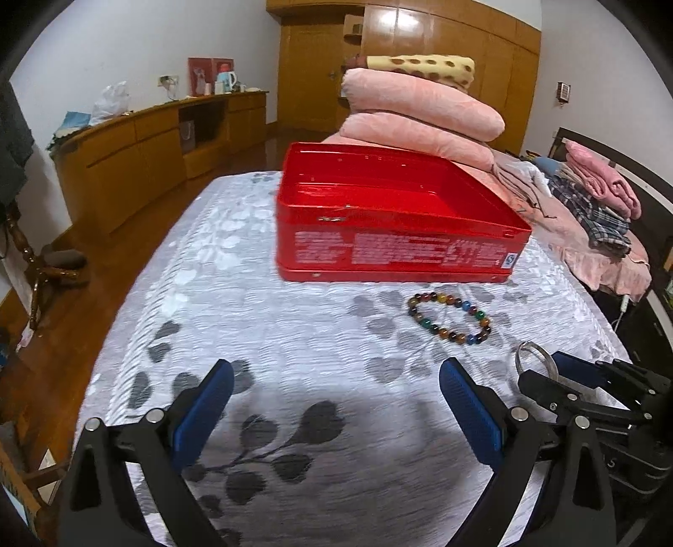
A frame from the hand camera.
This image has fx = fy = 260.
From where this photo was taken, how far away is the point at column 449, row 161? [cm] 34.6 centimeters, roughly.
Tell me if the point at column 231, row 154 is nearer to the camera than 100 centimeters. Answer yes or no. no
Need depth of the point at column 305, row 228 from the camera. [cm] Close to 18.0 centimeters.
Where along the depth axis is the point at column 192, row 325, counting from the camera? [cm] Estimated at 16.7 centimeters.
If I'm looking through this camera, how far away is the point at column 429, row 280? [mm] It's 227 millimeters away.
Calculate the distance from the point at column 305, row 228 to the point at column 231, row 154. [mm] Roughly 2266 millimeters in a straight line.
